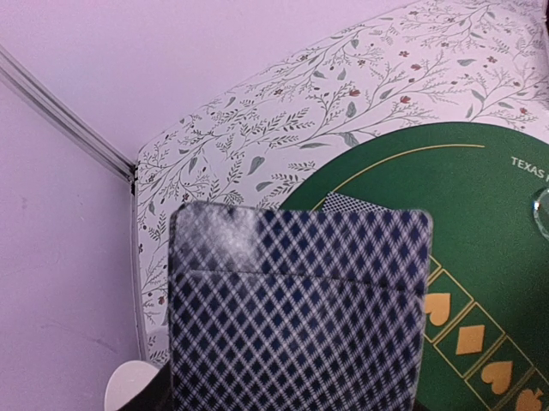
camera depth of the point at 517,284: 8 inches
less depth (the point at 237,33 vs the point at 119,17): the point at 119,17
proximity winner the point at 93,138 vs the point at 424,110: the point at 424,110
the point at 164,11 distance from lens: 14 inches
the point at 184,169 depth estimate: 18 inches
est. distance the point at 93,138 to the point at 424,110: 22 inches
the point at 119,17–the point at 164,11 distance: 3 inches
